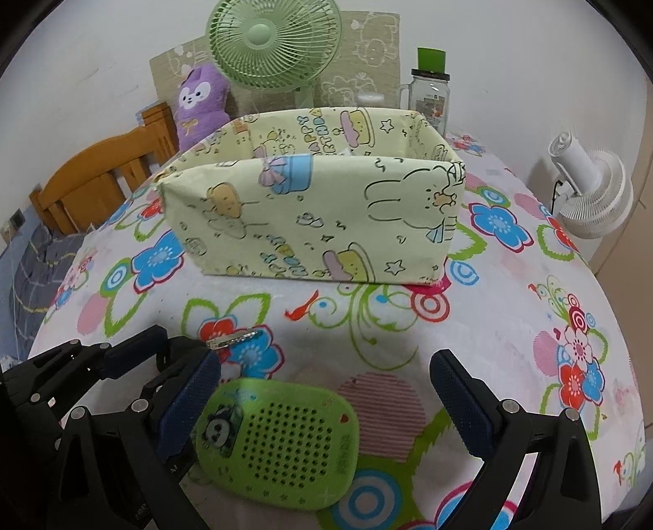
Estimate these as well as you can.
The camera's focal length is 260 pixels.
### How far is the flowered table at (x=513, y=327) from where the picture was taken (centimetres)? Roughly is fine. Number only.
15

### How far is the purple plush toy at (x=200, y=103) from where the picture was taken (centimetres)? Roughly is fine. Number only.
41

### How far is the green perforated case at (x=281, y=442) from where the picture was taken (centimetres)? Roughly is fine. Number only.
11

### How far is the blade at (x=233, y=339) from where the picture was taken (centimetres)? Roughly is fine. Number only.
16

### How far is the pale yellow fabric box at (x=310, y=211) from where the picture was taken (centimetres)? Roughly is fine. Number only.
14

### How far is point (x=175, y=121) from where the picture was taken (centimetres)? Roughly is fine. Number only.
51

